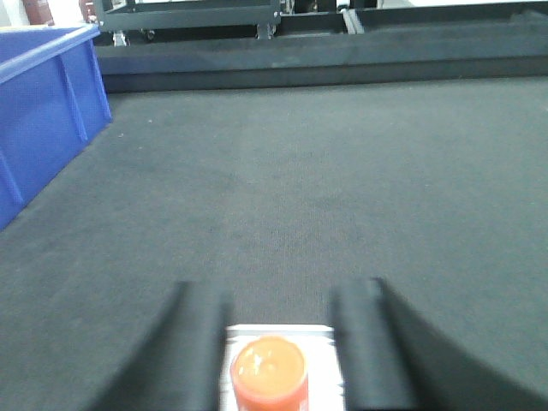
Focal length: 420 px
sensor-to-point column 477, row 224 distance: 46.1cm.
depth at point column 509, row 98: 75.1cm.
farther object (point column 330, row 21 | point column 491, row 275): Point column 330, row 21.
